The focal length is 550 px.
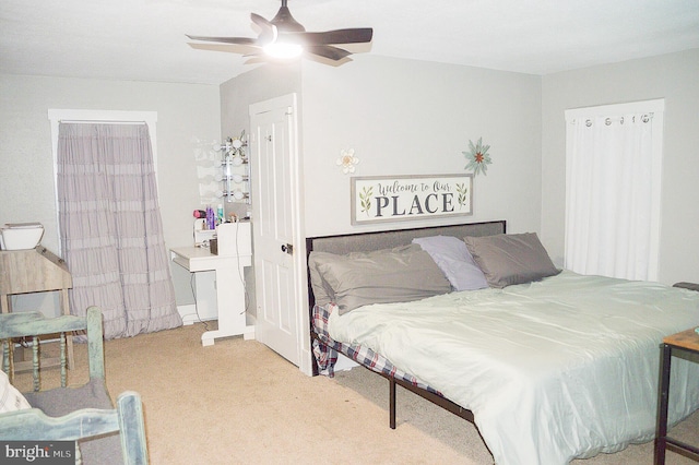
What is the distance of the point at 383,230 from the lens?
14.0 feet

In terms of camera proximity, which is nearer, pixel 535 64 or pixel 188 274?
pixel 535 64

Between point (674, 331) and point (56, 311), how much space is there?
188 inches

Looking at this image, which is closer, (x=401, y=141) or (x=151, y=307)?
(x=401, y=141)

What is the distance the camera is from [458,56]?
421cm

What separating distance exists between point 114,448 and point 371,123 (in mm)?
2704

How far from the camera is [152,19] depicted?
305cm

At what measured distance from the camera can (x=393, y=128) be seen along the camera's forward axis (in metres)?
4.25

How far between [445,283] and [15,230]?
3205 millimetres

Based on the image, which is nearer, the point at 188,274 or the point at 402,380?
the point at 402,380

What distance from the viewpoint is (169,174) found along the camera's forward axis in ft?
17.3

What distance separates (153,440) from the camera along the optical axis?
10.2 feet

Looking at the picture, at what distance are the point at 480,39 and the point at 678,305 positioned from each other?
2068 millimetres

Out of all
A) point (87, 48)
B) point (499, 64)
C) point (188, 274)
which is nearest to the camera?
point (87, 48)

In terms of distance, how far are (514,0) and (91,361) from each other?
8.68ft

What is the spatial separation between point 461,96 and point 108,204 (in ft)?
10.6

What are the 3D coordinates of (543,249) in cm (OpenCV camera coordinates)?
(153, 13, 437)

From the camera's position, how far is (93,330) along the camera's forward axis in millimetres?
2312

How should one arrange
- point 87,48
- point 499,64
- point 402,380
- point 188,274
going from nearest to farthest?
point 402,380
point 87,48
point 499,64
point 188,274

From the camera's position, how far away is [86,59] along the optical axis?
13.5ft

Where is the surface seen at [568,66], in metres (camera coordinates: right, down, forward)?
(1.84, -1.40, 4.65)

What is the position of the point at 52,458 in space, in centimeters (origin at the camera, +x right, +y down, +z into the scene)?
(-77, 59, 145)

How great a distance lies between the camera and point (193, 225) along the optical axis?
17.8 feet
